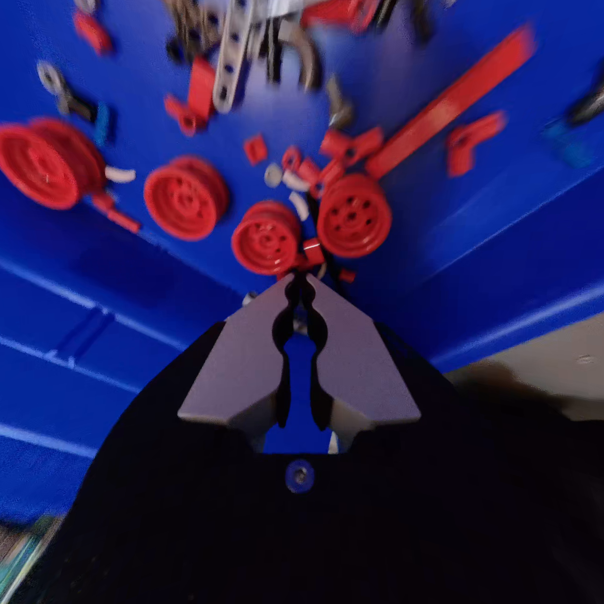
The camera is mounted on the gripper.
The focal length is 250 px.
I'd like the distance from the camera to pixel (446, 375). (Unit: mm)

212mm

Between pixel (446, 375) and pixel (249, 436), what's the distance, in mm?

198mm

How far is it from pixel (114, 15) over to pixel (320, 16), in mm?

69mm

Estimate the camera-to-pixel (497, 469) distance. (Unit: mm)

55mm

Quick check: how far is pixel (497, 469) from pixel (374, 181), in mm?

104mm

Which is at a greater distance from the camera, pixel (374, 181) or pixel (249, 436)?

pixel (374, 181)

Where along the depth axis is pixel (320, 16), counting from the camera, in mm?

78mm

